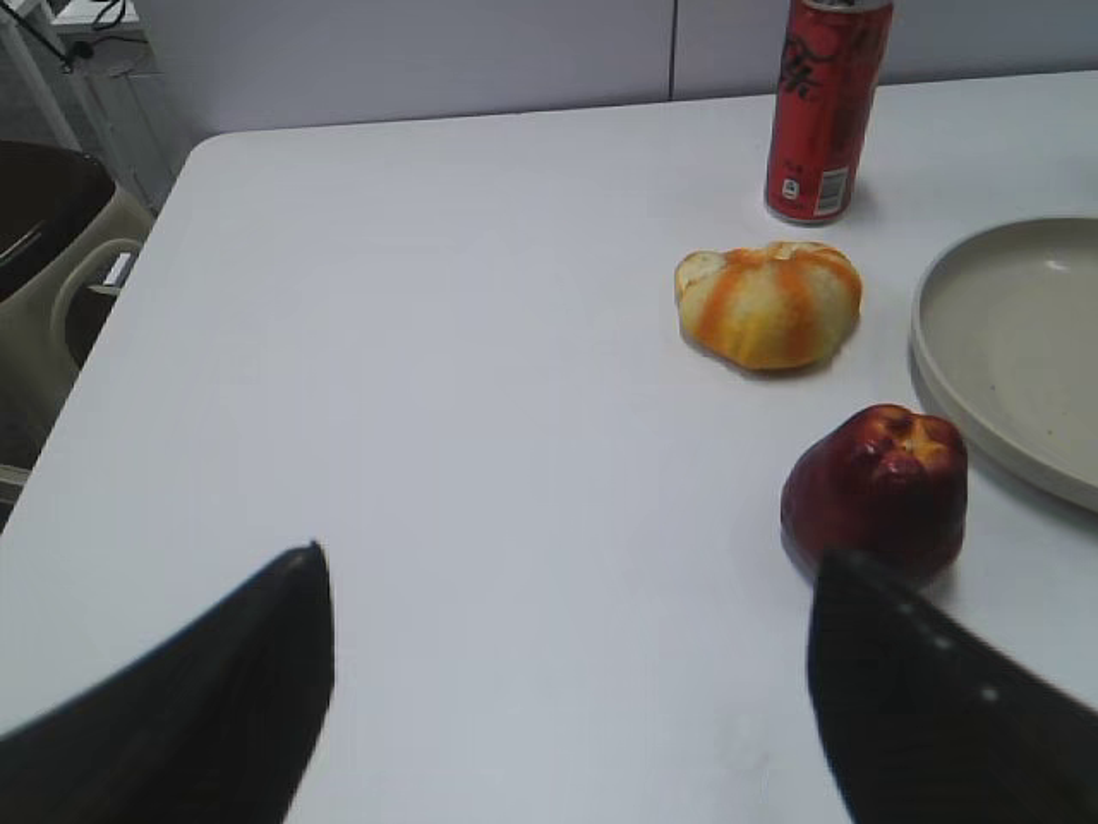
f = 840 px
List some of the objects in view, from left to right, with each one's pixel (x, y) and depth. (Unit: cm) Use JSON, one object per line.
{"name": "beige and black chair", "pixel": [64, 218], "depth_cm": 92.6}
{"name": "yellow bread roll", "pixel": [779, 304], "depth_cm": 43.3}
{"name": "red soda can", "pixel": [834, 50], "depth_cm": 47.4}
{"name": "dark red apple", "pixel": [889, 484], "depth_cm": 32.6}
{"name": "gray plate", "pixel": [1004, 337], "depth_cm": 45.9}

